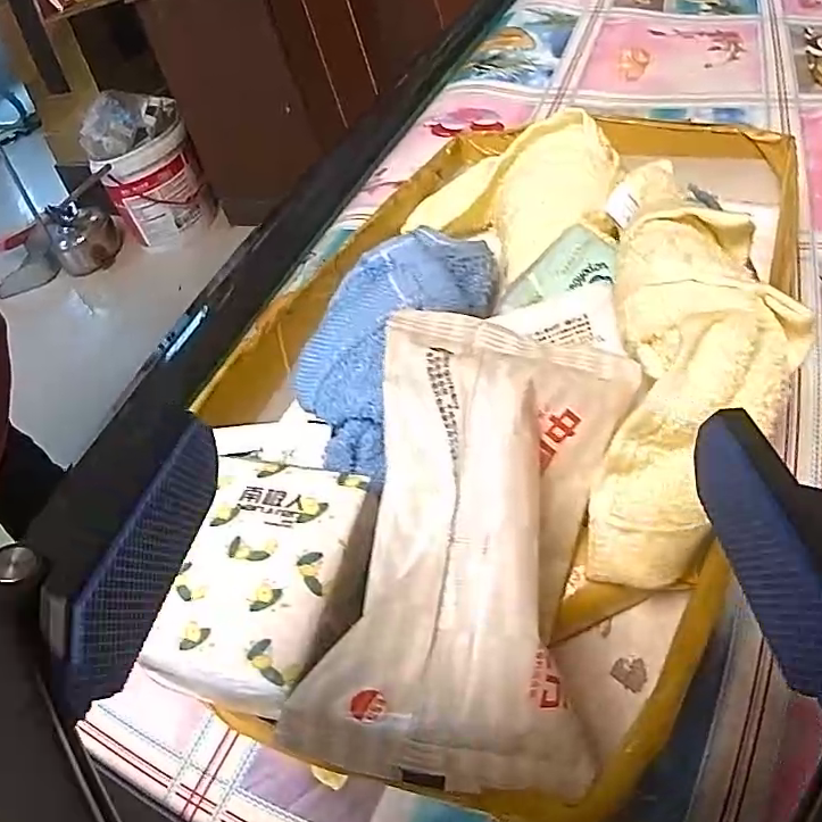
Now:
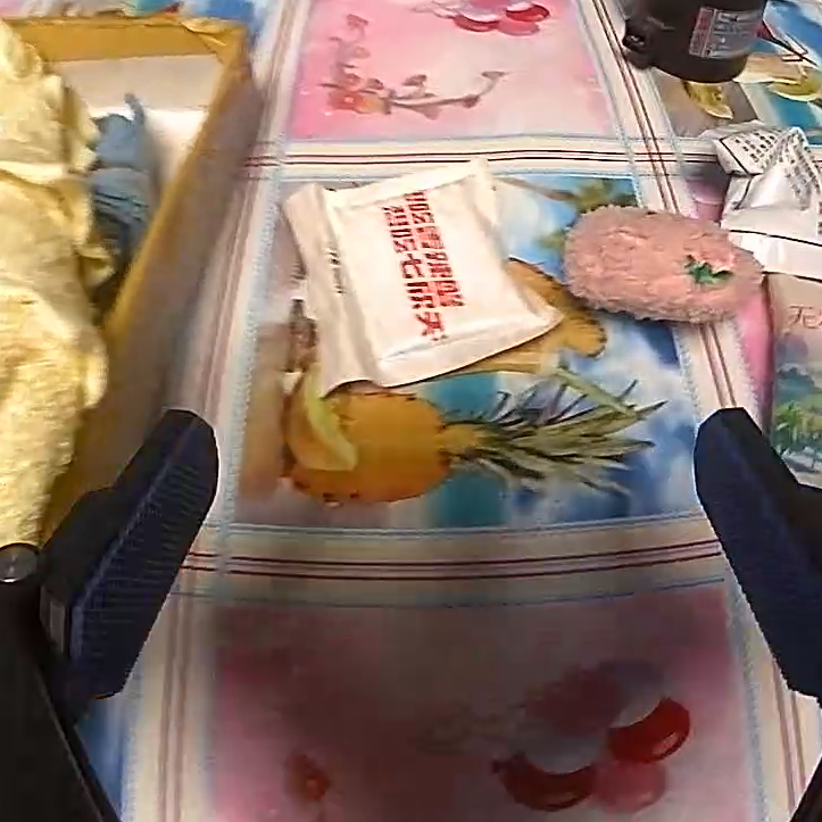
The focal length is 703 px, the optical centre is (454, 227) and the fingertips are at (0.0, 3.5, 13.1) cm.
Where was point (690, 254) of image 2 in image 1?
out of view
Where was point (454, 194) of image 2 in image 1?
out of view
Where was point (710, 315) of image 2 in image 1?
out of view
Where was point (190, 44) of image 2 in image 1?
[744, 150]
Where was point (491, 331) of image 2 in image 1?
out of view
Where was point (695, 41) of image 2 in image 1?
out of view
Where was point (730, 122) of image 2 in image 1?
out of view
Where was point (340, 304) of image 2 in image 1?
out of view
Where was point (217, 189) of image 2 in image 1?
[789, 259]
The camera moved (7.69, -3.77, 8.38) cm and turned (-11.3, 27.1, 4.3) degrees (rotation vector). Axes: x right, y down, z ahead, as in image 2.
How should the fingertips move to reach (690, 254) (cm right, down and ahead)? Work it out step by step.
Same point in image 1: out of view, so can't triangulate
Depth by eye ≈ 18.7 cm
Right of the camera ≈ 6.6 cm
Down from the camera ≈ 0.7 cm
From the fingertips = (right, down, depth) − fingertips = (6.6, 0.7, 18.7) − (0.0, 3.5, 13.1) = (6.6, -2.8, 5.6) cm
If I closed now, would that point be between the fingertips? no
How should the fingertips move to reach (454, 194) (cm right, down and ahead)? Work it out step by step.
Same point in image 1: out of view, so can't triangulate
Depth by eye ≈ 22.9 cm
Right of the camera = (x − centre x) × depth ÷ focal length = (454 − 454) × 22.9 ÷ 703 = 0.0 cm
Down from the camera = (y − centre y) × depth ÷ focal length = (194 − 227) × 22.9 ÷ 703 = -1.1 cm
From the fingertips = (right, down, depth) − fingertips = (0.0, -1.1, 22.9) − (0.0, 3.5, 13.1) = (0.0, -4.6, 9.8) cm
If I closed now, would that point be between the fingertips? no
